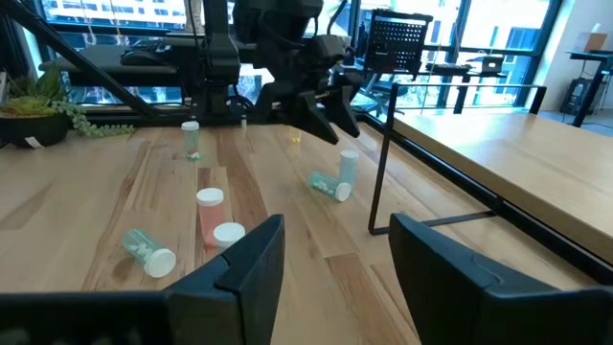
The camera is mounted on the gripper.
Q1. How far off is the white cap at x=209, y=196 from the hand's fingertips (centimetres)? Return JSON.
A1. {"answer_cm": 23.3}

